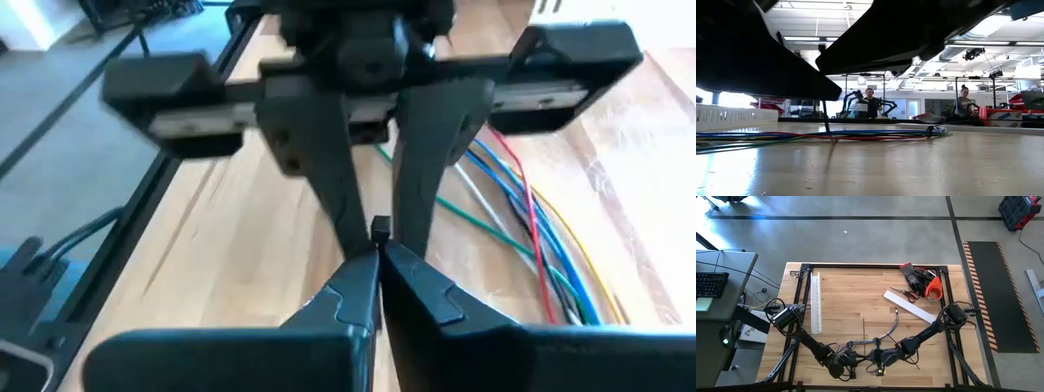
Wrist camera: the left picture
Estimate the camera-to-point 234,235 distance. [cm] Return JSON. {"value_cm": 19.5}
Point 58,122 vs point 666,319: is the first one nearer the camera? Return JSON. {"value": false}
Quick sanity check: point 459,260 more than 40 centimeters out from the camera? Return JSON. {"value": false}
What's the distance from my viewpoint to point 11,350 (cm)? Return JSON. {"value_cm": 12.9}
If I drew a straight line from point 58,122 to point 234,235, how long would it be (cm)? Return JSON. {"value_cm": 192.3}
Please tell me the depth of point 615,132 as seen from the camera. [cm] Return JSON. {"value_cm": 24.4}
